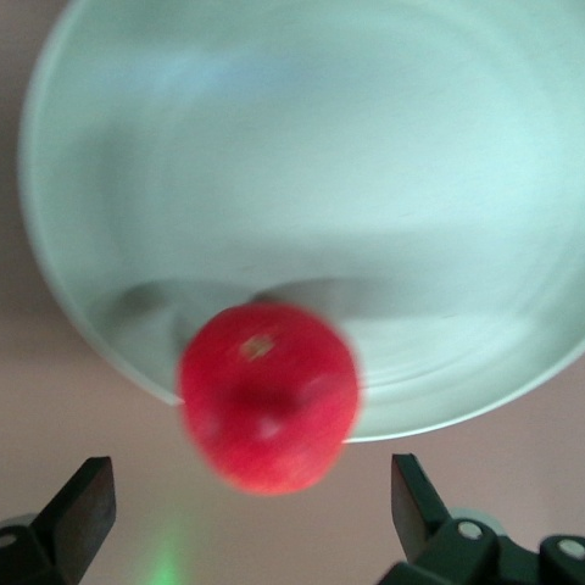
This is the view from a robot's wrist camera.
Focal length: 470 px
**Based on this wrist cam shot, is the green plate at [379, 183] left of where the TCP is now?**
No.

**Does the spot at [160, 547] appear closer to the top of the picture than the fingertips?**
No.

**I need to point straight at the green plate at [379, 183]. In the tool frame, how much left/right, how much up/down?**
Right 4.8 cm and up 10.0 cm.

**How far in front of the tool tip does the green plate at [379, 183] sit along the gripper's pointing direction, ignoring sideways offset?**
2.8 cm.

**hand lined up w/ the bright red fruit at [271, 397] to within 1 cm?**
No.

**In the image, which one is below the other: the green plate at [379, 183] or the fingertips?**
The fingertips.

